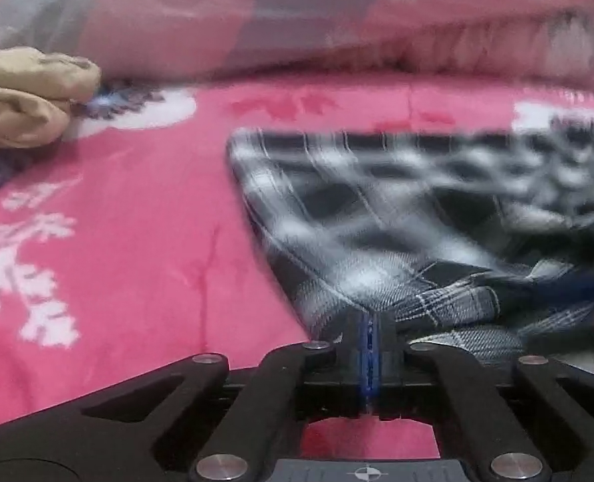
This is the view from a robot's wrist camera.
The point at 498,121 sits 55cm from the camera.
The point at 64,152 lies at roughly 37cm from the camera.
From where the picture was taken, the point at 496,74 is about 74cm away.
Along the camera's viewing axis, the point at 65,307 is 20cm out.
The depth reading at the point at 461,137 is 41cm.
